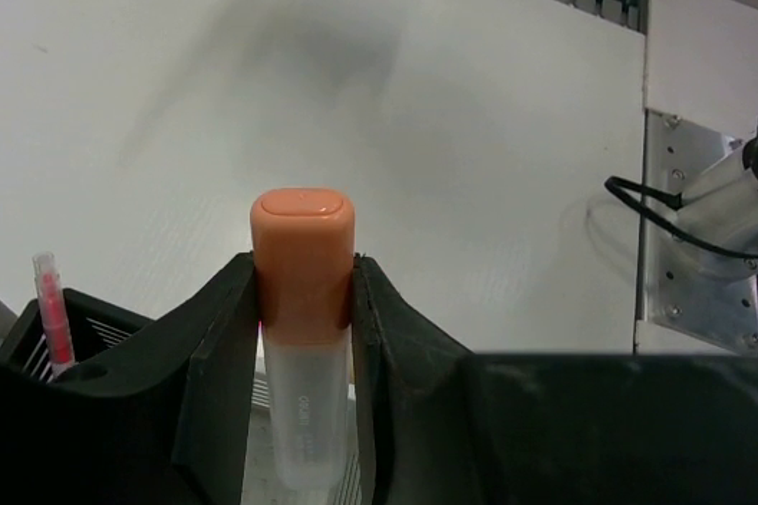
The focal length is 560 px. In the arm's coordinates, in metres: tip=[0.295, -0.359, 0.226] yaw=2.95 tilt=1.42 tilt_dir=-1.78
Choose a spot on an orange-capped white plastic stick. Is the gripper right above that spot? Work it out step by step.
Orange-capped white plastic stick: at (302, 237)
Spot straight below the gripper: (301, 271)
Gap right in the image ≈ -0.002 m
Gap up in the image ≈ -0.002 m
Image right, in the arm's axes = (cos(yaw), sin(yaw)) = (cos(2.95), sin(2.95)) = (-0.982, 0.190)
Image up, in the arm's axes = (-sin(yaw), cos(yaw)) = (-0.190, -0.982)
Move = gap right * image right + gap up * image up = -0.002 * (-0.982, 0.190) + (-0.002) * (-0.190, -0.982) = (0.002, 0.002) m
Goal = tip + move = (0.295, -0.359) + (0.002, 0.002) = (0.297, -0.357) m
Distance to move = sqrt(0.002^2 + 0.002^2) = 0.003 m
Lined up (within 0.02 m)? 0.003 < 0.02, so yes
